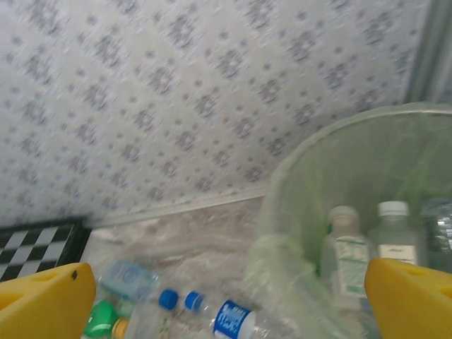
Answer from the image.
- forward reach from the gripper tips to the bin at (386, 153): 23.5 cm.
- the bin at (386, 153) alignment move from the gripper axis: 19.1 cm right / 5.0 cm down.
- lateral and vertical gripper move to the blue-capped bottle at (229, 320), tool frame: 0.4 cm right / 29.7 cm down.
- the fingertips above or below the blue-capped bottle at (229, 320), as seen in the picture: Above.
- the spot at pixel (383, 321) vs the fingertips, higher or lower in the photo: Lower.
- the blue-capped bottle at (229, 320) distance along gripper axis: 19.8 cm.
